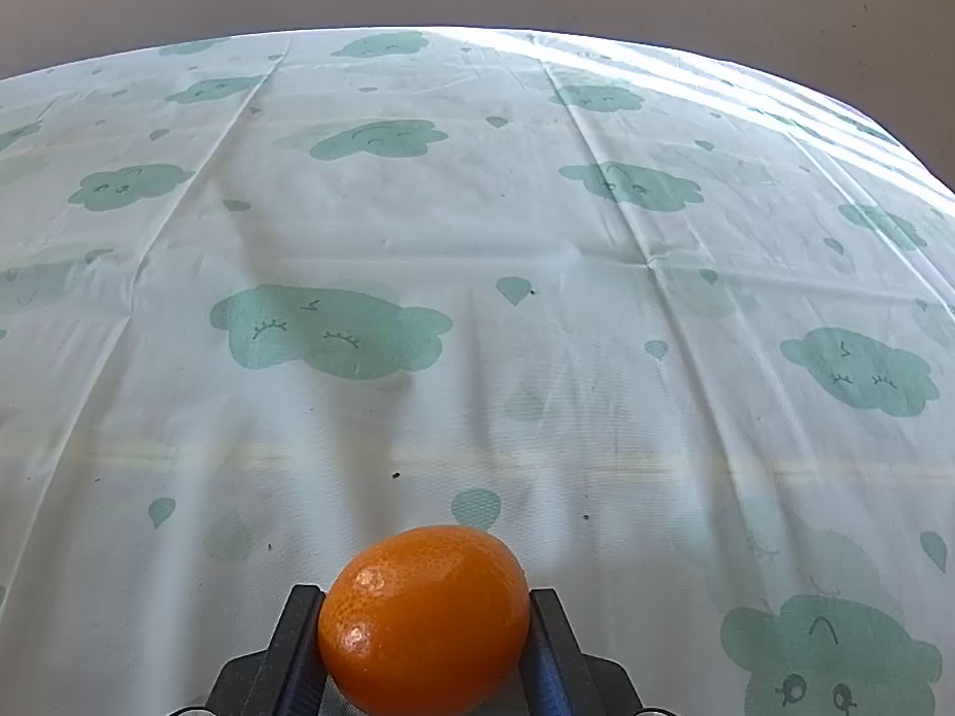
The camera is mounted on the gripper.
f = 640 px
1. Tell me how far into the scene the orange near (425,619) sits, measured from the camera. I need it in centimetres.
9.8 cm
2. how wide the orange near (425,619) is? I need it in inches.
1.5 in
